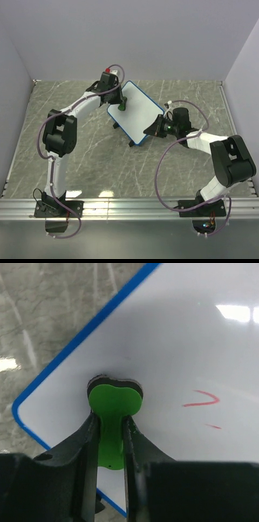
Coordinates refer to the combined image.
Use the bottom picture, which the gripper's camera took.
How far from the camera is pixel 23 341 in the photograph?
184 mm

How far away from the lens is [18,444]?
0.19 meters

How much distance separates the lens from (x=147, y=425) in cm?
17.8

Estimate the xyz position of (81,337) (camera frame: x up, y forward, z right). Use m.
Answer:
(0.037, 0.140, -0.032)

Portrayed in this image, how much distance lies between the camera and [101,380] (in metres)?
0.14

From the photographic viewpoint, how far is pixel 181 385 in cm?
16.1

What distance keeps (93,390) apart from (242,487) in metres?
0.11

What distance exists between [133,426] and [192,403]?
0.234ft

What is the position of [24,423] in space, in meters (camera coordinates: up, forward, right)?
(-0.028, 0.183, -0.094)

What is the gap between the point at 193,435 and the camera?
0.18 m

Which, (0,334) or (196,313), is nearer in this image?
(196,313)

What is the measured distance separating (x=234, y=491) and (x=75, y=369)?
0.448ft

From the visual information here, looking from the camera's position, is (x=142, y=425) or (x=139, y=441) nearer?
(x=139, y=441)

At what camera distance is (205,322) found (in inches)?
5.42

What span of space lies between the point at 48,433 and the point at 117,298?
0.13 meters

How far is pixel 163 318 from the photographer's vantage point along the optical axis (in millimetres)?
137
